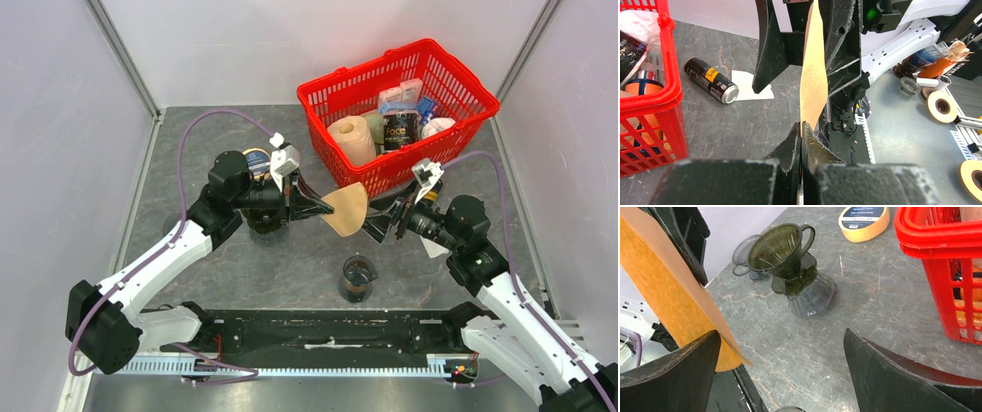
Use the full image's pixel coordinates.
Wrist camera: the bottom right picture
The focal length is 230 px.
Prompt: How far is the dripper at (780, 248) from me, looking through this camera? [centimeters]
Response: Roughly 40.5 cm.

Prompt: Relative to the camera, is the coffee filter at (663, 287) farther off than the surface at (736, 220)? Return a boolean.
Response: False

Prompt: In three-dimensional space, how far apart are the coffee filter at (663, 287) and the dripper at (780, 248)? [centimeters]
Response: Roughly 29.5 cm.

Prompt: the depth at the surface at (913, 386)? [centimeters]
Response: Roughly 7.3 cm.

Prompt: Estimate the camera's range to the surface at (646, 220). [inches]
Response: Roughly 5.1 in.

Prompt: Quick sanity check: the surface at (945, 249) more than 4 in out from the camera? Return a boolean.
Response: True

